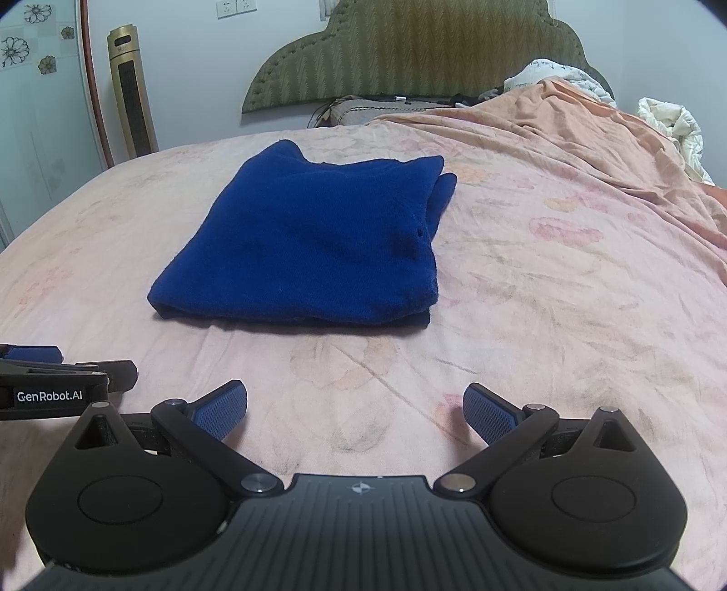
**Depth to the point at column 622, row 432, please. Round it.**
6 centimetres or so.

**Is the point at column 504, row 51 nearer than 300 centimetres to the camera or not?**
Yes

**From the camera, how far is the point at column 108, row 115? Round it.**
The camera is 107 centimetres from the point at column 108, row 115.

**Pick the nearer of the point at column 243, row 153 and the point at column 556, row 449.**
It looks like the point at column 556, row 449 is nearer.

**How far from the camera would you say the point at column 409, row 28 is? Round it.**
About 108 centimetres from the camera.

**Distance from camera to the point at column 280, row 304: does it exceed 30 centimetres?**
No

**How much is the distance from the point at column 556, row 449 to the point at column 108, row 115? Round it.**
The distance is about 186 centimetres.

